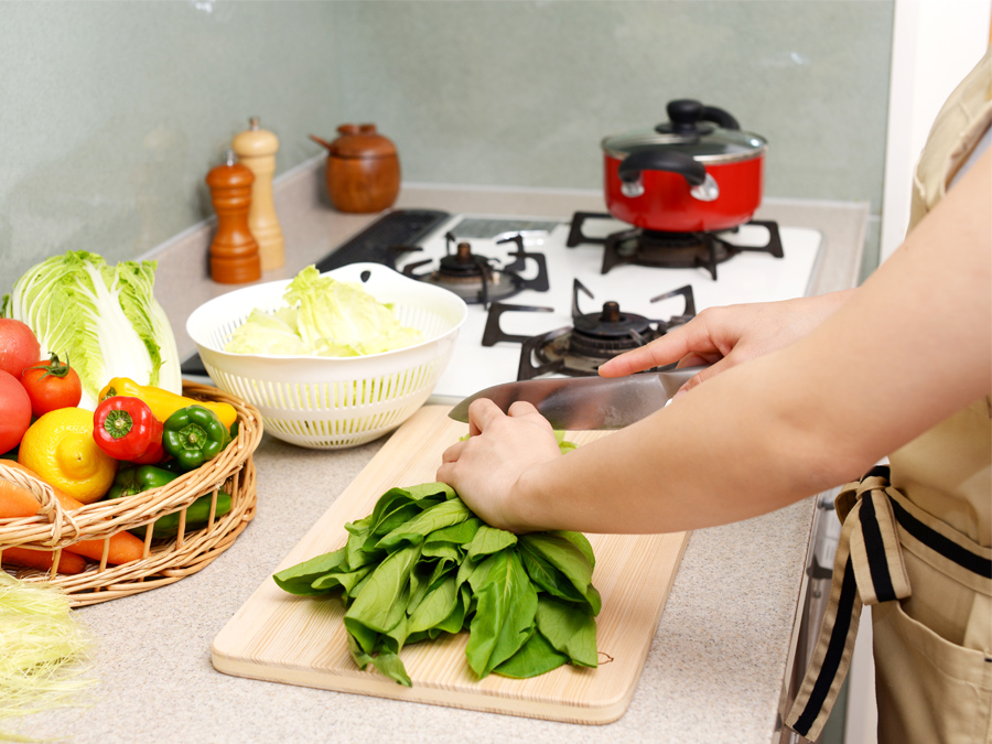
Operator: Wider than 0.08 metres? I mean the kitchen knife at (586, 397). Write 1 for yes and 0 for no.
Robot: 0
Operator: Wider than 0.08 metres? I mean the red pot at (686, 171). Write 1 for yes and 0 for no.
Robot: 1
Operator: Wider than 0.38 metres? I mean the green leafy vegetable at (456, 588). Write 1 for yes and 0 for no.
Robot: 0
